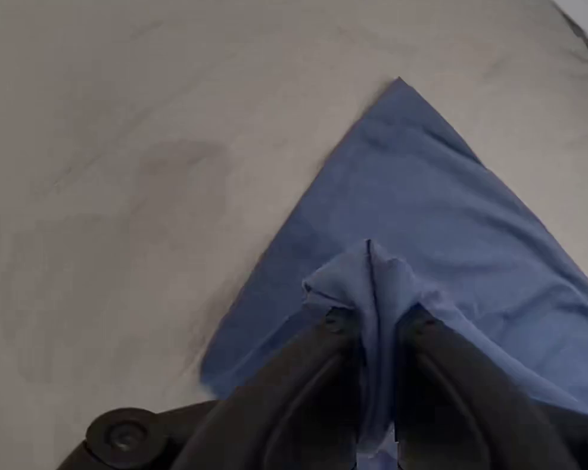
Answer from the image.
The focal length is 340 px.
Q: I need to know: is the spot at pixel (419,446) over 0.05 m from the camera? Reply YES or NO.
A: YES
